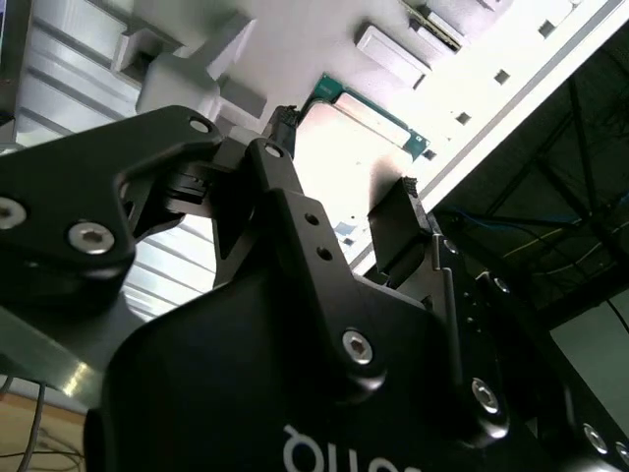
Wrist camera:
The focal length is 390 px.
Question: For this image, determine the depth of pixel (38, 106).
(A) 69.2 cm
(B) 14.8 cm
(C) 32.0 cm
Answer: (C)

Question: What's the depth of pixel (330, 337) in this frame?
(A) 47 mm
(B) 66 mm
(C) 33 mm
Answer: (B)

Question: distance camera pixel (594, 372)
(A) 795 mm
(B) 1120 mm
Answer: (B)

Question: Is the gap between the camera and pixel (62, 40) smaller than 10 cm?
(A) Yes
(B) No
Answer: (B)

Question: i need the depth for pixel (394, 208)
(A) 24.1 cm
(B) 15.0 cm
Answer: (B)

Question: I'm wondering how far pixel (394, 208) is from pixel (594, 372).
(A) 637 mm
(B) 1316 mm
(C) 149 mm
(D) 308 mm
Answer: (B)

